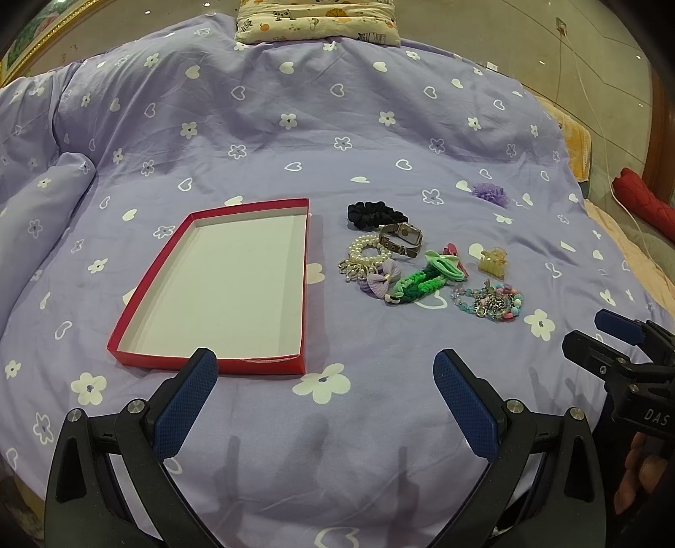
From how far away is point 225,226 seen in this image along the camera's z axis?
1.337 feet

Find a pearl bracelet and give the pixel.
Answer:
(367,252)

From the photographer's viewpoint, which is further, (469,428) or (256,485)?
(256,485)

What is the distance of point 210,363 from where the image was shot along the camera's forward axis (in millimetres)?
99

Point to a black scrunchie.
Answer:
[375,213]

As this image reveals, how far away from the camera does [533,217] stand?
0.41 metres

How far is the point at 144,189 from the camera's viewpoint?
0.47 metres

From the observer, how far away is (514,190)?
538mm

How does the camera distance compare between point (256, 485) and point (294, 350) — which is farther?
point (294, 350)

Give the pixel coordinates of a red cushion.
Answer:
(645,202)

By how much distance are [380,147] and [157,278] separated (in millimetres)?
541

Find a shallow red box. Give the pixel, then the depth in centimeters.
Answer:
(295, 364), 19.2 centimeters

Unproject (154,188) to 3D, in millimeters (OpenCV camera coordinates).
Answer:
(-392, -204, 478)

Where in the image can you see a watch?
(401, 237)

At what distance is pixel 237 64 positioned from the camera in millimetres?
431

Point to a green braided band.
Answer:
[422, 287]

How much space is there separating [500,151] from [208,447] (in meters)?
0.83

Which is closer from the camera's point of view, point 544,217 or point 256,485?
point 256,485

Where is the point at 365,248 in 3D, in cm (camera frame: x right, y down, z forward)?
(5.3, -3.8, 34.3)

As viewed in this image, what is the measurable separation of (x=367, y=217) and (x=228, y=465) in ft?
1.10

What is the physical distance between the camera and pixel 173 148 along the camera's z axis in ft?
1.59

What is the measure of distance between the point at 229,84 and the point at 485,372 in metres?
0.69

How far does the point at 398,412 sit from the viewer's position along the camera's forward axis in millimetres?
164
